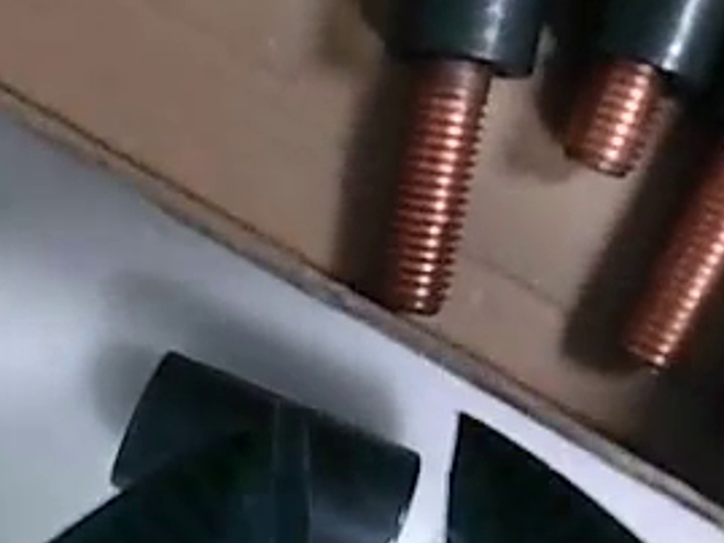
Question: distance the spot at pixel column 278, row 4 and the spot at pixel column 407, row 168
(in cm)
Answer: I get 2.7 centimetres.

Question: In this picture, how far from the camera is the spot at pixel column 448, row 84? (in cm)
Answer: 14.1 centimetres from the camera.

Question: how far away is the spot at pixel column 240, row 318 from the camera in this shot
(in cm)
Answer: Roughly 15.4 centimetres from the viewpoint.

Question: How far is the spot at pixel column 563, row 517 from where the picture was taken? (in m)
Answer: It's 0.117 metres away.

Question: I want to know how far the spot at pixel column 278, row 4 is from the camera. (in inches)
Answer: 5.9 inches from the camera.

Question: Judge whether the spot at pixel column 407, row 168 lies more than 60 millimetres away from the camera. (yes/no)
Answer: yes

